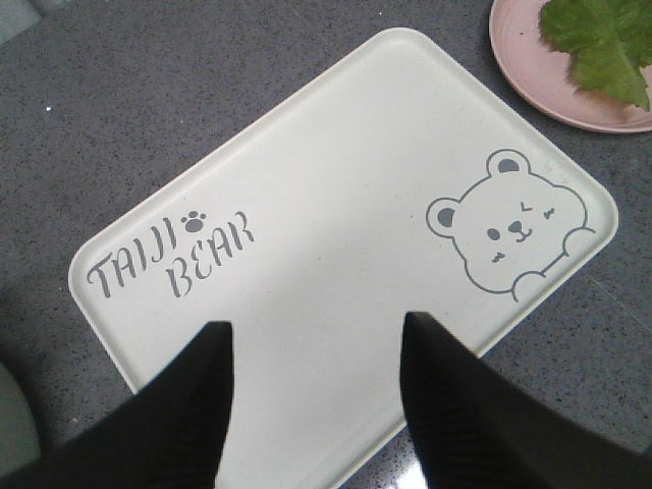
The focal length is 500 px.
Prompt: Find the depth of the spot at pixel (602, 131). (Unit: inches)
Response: ~16.0 inches

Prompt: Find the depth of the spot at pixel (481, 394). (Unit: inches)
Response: ~3.2 inches

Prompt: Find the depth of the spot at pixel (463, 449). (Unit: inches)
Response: ~3.2 inches

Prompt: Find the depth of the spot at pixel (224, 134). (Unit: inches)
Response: ~18.0 inches

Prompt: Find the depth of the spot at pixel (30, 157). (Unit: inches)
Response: ~18.3 inches

